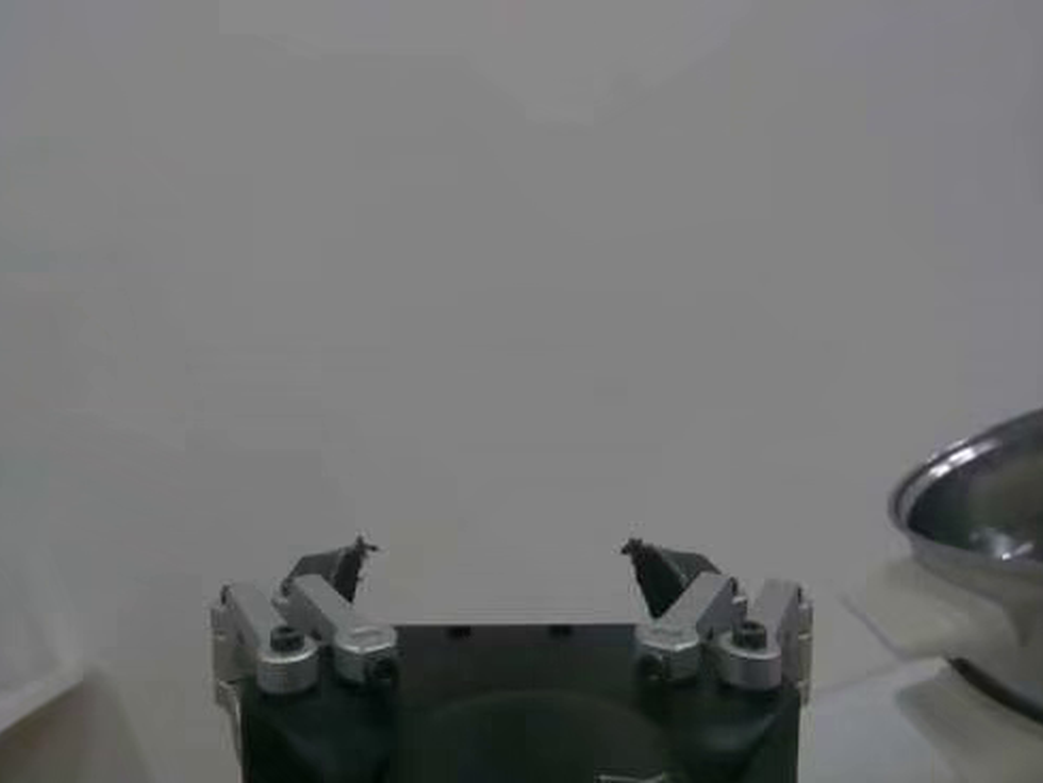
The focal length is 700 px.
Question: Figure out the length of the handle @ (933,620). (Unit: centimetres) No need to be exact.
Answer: ~7 centimeters.

